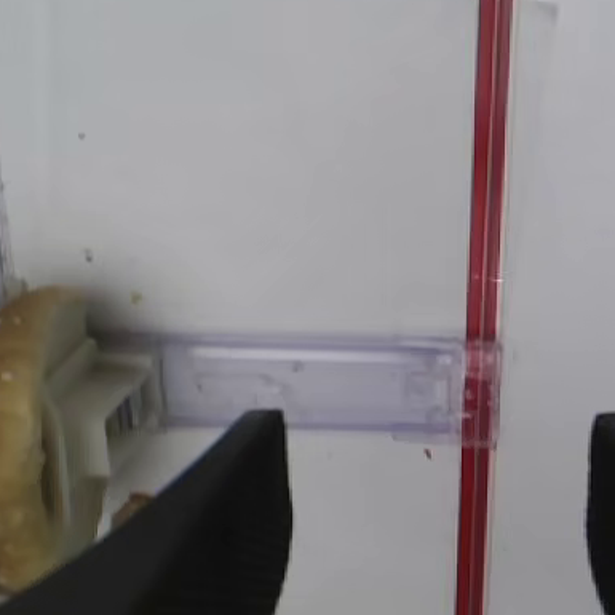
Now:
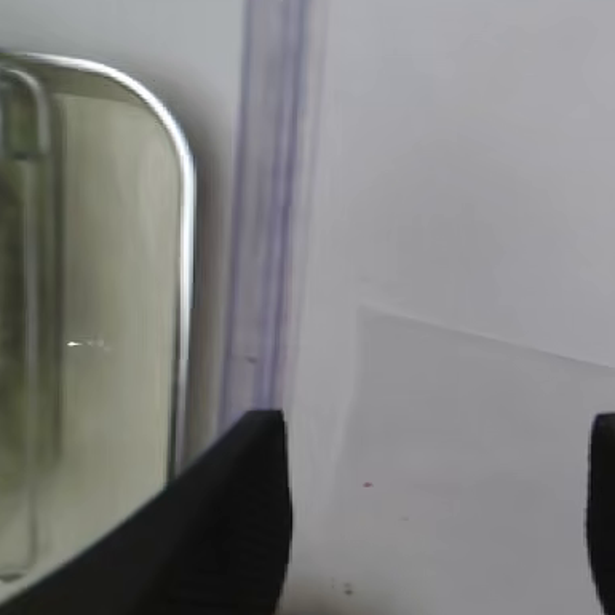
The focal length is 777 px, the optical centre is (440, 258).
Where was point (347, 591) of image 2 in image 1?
[87, 259]
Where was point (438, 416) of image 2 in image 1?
[141, 53]
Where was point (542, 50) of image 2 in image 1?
out of view
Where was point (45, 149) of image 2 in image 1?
out of view
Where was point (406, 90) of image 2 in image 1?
out of view
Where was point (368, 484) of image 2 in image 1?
[84, 139]
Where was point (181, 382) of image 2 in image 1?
out of view
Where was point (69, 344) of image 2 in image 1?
out of view
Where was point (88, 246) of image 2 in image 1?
out of view
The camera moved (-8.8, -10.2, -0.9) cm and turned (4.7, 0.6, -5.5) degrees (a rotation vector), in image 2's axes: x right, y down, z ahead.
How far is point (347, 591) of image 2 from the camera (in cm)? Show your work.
Same point in image 1: (87, 259)
Lens distortion: small
With the camera's turn undone = (87, 259) rotated by (-4.7, -0.6, 5.5) degrees = (75, 288)
Disparity in y = 288 - 591 = -303 px
Pixels from centre = 288 - 258 = 30 px
Depth = (focal length * move down - pixels from centre * move ahead) / disparity = (777 * (-10.2) - 30 * (-0.9)) / (-303) = (-7925.4 - (-27)) / (-303) = -7898.4 / (-303) = 26.1 cm
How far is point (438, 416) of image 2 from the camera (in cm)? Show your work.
Same point in image 1: (141, 53)
Lens distortion: small
With the camera's turn undone = (141, 53) rotated by (-4.7, -0.6, 5.5) degrees = (155, 92)
Disparity in y = 92 - 416 = -324 px
Pixels from centre = 92 - 258 = -166 px
Depth = (focal length * move down - pixels from centre * move ahead) / disparity = (777 * (-10.2) - (-166) * (-0.9)) / (-324) = (-7925.4 - 149.4) / (-324) = -8074.8 / (-324) = 24.9 cm
